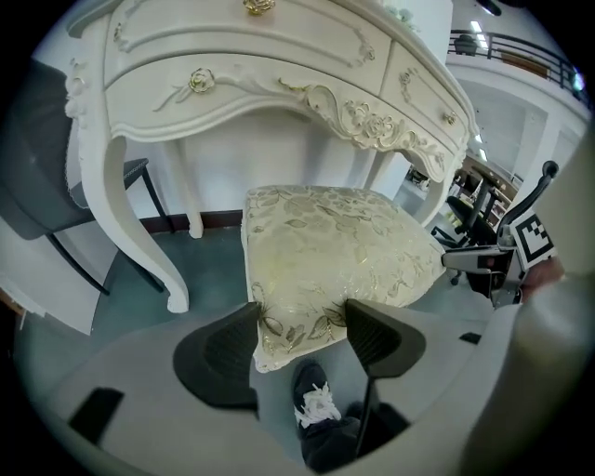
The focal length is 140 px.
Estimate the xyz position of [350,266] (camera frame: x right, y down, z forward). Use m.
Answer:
(0.044, 0.026, 0.116)

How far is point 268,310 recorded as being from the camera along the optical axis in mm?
95

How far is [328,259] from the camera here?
11.7cm

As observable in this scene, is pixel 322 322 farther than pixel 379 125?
No

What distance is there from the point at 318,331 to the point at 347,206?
0.430ft

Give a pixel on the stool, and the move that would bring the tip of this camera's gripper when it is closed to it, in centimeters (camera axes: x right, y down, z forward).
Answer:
(335,252), offset (2.4, -3.9, 1.1)

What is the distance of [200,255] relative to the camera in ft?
1.834

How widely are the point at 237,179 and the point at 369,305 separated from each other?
0.660 meters

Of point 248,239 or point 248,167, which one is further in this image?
point 248,167

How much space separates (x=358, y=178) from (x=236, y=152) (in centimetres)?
67.1

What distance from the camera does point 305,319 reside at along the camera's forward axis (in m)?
0.096

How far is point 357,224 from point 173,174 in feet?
2.059

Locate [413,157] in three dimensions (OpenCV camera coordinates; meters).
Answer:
(0.285, -0.196, 0.268)

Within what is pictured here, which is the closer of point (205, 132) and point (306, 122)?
point (205, 132)

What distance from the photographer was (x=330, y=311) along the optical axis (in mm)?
99

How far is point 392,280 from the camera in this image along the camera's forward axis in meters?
0.116

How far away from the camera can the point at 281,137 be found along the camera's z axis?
0.503m

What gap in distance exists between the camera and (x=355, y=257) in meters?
0.121
